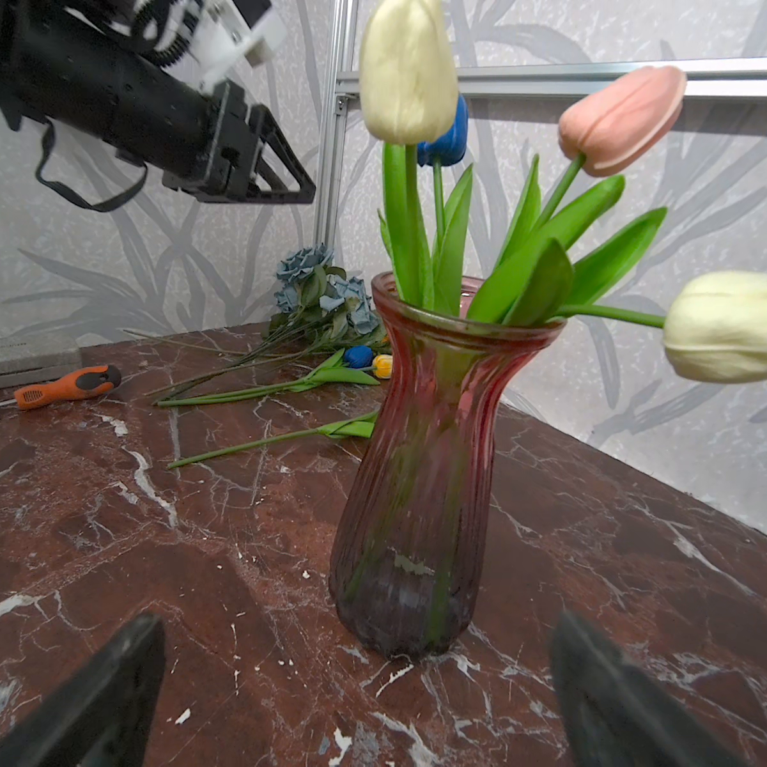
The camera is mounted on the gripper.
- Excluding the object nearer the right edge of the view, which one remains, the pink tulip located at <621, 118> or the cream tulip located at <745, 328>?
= the pink tulip
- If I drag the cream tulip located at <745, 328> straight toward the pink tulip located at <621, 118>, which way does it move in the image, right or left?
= left
